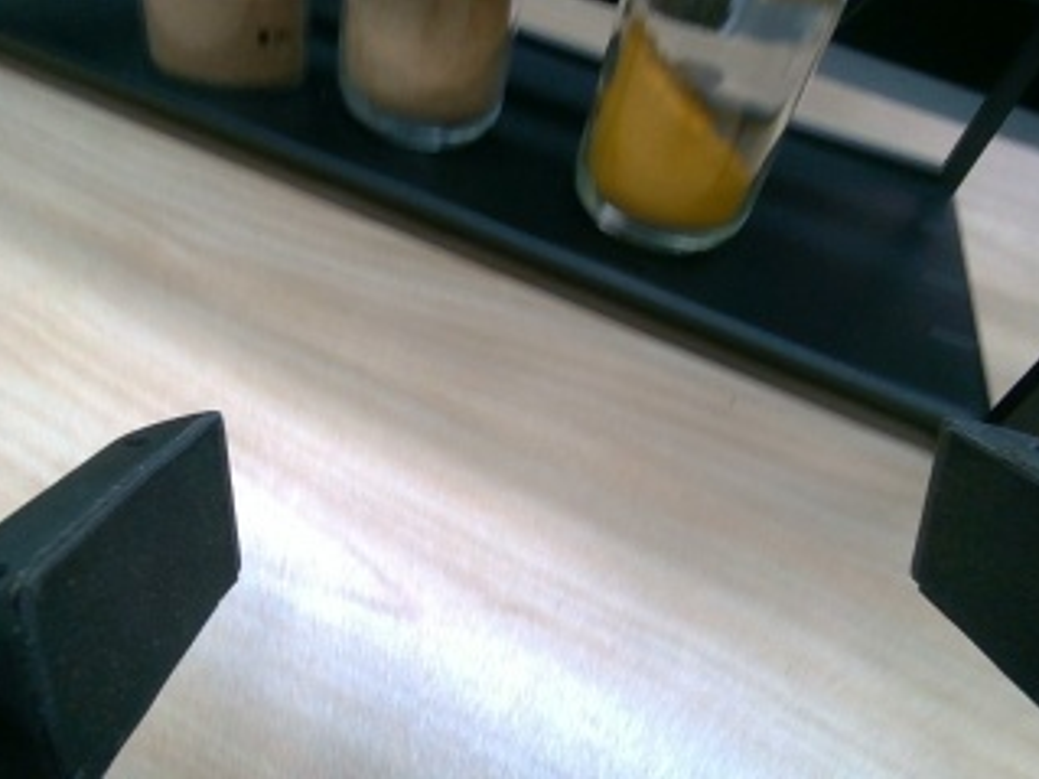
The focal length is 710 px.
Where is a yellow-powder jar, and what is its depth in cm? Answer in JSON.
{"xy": [701, 128], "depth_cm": 20.5}
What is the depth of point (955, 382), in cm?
21.2
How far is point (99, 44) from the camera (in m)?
0.25
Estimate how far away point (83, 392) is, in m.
0.15
